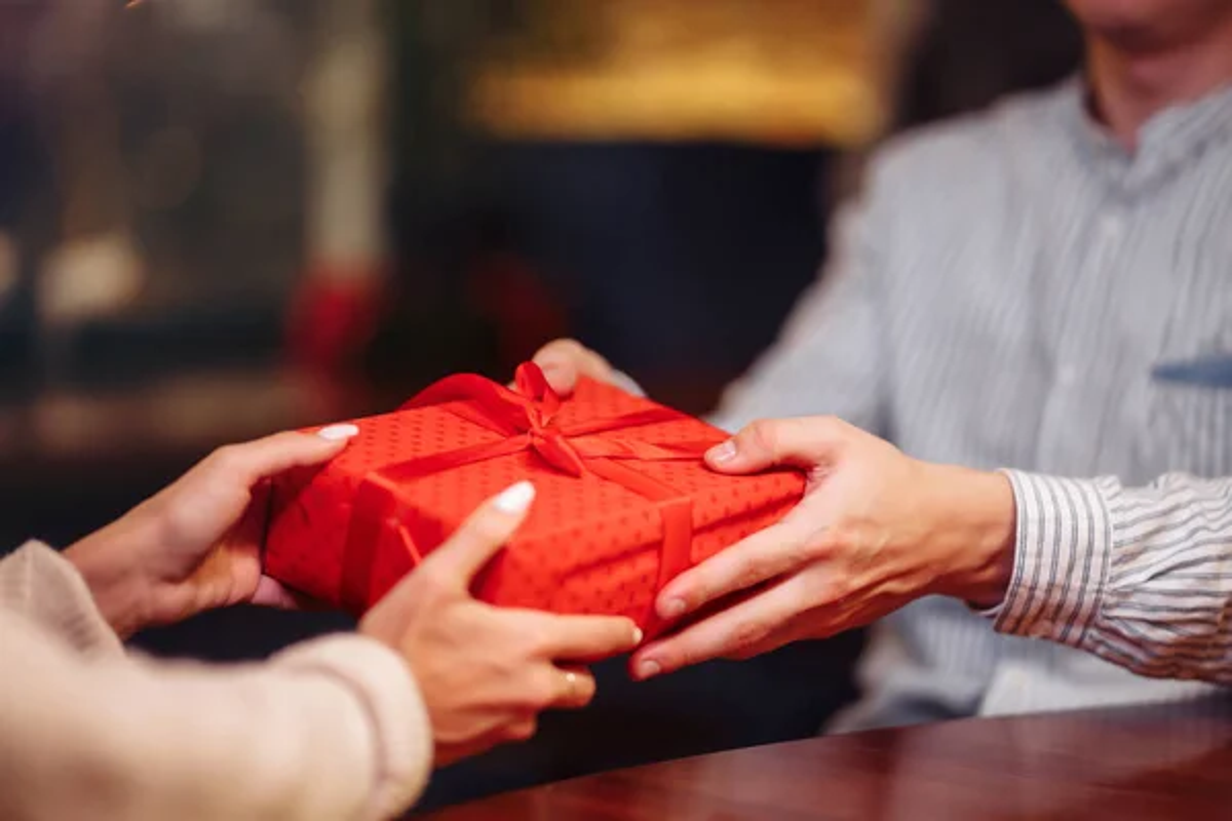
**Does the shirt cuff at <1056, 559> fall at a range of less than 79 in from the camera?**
Yes.

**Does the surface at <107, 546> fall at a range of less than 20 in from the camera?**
No.

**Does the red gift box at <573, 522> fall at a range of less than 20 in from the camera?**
No.

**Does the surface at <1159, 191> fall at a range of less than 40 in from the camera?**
No.

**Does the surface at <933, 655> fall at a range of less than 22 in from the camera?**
No.

